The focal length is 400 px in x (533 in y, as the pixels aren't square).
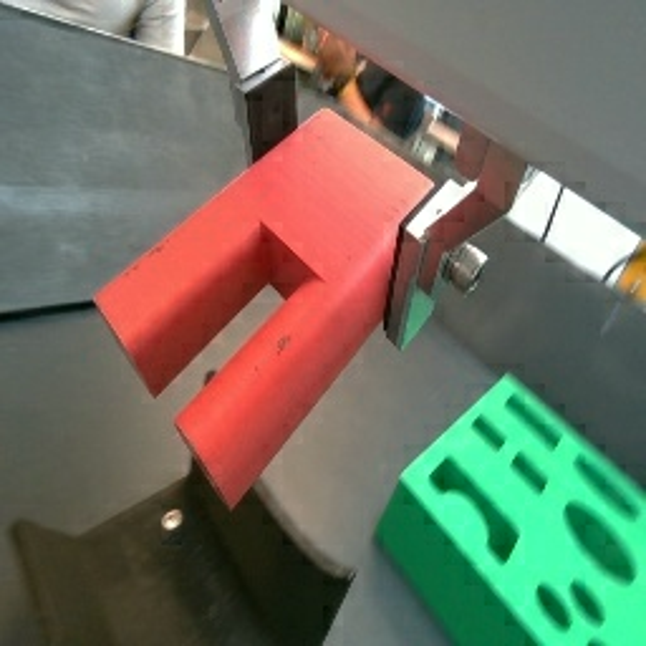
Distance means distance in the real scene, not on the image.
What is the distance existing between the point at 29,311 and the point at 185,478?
178 millimetres

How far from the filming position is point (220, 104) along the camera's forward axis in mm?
489

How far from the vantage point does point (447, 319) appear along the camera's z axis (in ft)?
1.89

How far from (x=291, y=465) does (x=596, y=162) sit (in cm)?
27.7

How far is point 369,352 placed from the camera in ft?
1.55

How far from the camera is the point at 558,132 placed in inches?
2.66

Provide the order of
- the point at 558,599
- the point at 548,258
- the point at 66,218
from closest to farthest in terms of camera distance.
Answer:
the point at 558,599 < the point at 66,218 < the point at 548,258

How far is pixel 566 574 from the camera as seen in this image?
0.26m

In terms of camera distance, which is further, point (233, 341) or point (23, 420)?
point (233, 341)

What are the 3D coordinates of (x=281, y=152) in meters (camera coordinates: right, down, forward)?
(-0.013, -0.047, 0.145)

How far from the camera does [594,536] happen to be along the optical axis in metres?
0.32

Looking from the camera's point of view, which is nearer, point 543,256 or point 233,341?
point 233,341

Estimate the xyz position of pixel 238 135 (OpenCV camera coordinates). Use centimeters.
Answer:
(-9.8, -18.0, 50.1)

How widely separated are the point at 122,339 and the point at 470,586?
9.34 inches

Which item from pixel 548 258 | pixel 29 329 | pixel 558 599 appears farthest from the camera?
pixel 548 258

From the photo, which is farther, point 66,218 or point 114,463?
point 66,218

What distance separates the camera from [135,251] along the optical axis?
382mm

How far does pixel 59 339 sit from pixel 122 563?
16.8cm

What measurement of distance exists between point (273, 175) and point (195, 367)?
239mm

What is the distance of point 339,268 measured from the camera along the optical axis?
0.12 m

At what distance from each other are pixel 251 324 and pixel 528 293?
0.36 meters

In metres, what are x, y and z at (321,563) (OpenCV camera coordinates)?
(0.003, 0.087, 0.188)

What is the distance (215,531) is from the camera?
245 millimetres
